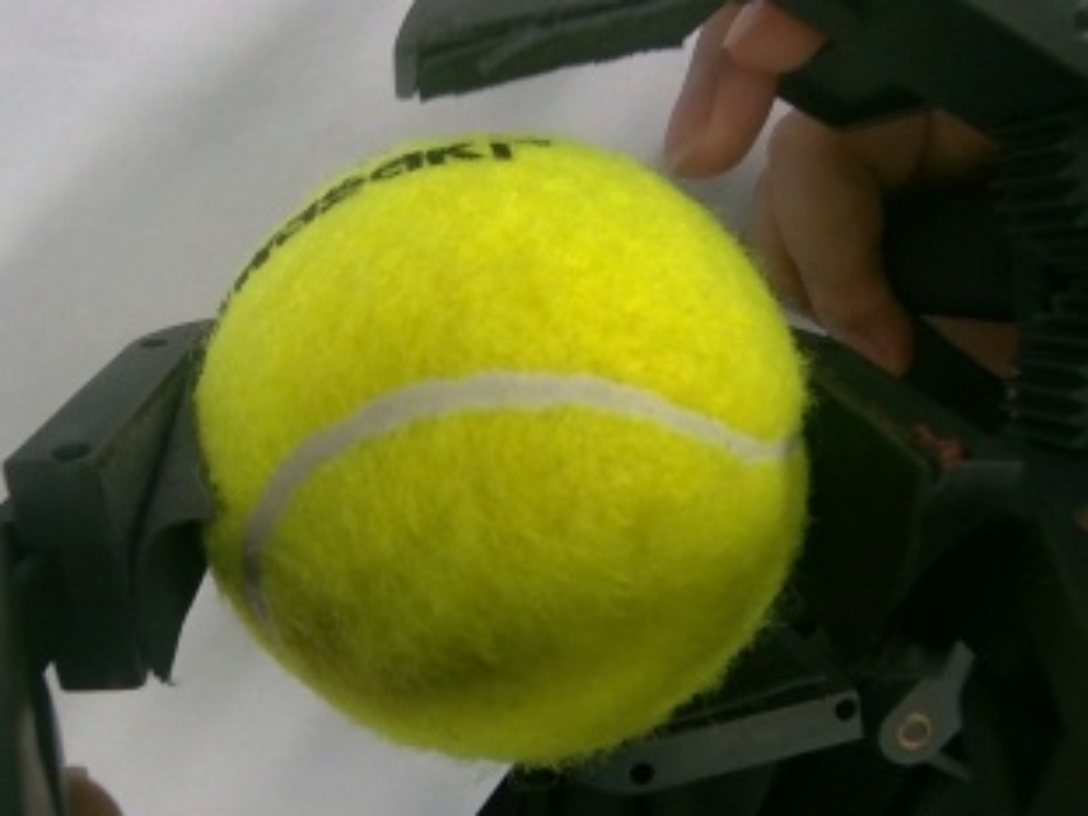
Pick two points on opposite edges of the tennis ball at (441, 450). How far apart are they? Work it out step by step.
Physical size: about 5.2 cm
Endpoints: (204, 450), (799, 450)
Size in the image = 799 - 204 = 595 px
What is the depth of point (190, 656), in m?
0.171
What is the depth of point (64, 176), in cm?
15.0
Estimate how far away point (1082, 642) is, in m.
0.050
